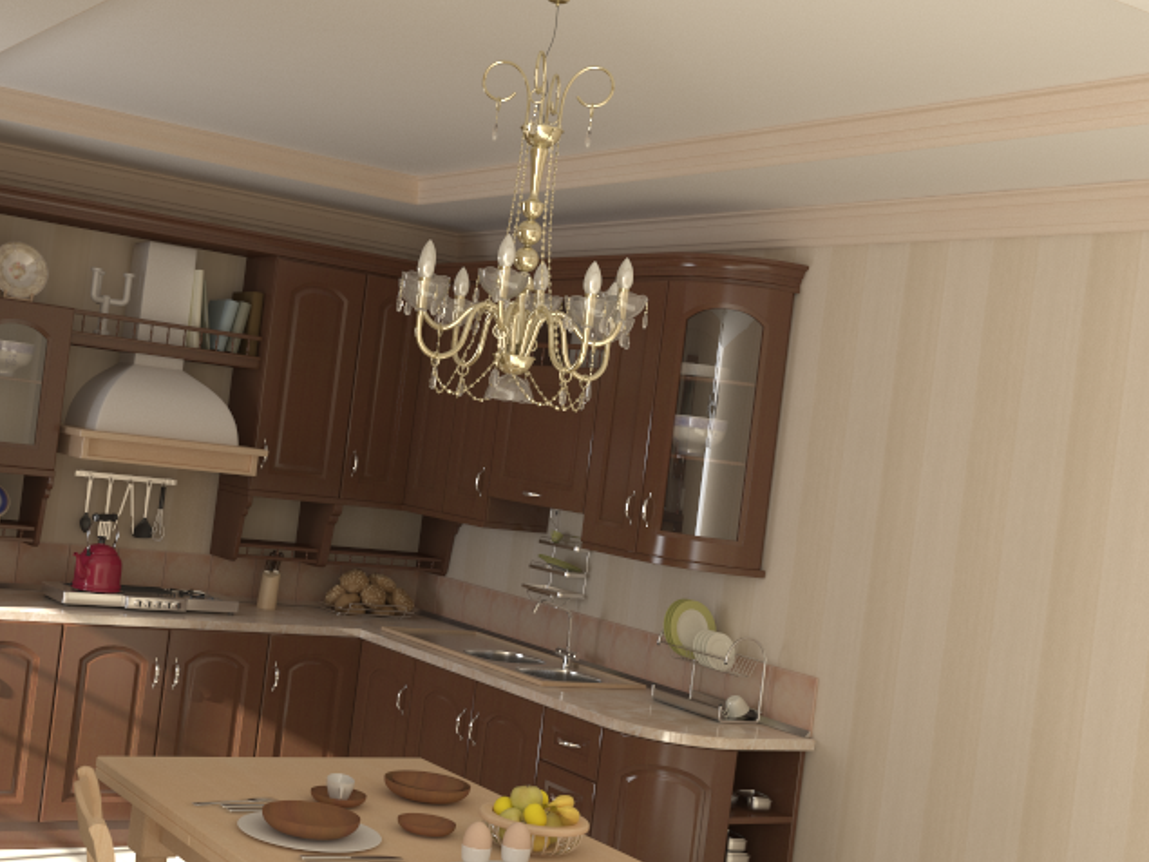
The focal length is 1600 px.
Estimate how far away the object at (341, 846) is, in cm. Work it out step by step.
Edges: (237, 826), (380, 844)
Real size ≈ 29.6 cm
Apparent size = √((380 − 237)² + (844 − 826)²) = 144 px
Depth = focal length × real size / apparent size = 1600 × 29.6 / 144 = 328.9 cm
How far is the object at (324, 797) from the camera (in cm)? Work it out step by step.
Edges: (310, 791), (366, 800)
Real size ≈ 12.7 cm
Apparent size = √((366 − 310)² + (800 − 791)²) = 57 px
Depth = focal length × real size / apparent size = 1600 × 12.7 / 57 = 356.5 cm
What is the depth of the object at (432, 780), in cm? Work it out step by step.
Edges: (385, 777), (468, 785)
Real size ≈ 19.7 cm
Apparent size = √((468 − 385)² + (785 − 777)²) = 83 px
Depth = focal length × real size / apparent size = 1600 × 19.7 / 83 = 379.8 cm
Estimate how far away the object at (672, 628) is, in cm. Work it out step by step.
Edges: (684, 599), (681, 657)
Real size ≈ 19.2 cm
Apparent size = √((684 − 681)² + (657 − 599)²) = 58 px
Depth = focal length × real size / apparent size = 1600 × 19.2 / 58 = 529.7 cm
